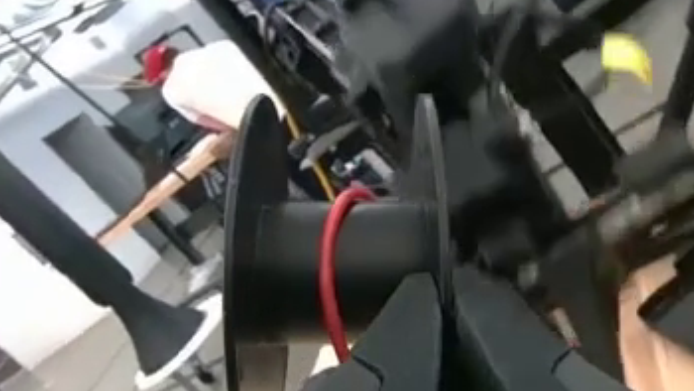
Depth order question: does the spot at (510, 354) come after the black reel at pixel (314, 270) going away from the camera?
Nope.
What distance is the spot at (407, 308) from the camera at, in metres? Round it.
Somewhere near 0.09 metres.
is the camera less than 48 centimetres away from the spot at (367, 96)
Yep.
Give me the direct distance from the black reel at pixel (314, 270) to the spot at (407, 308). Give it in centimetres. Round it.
About 4 centimetres, straight-line.
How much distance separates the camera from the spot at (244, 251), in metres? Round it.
That's 0.12 metres.
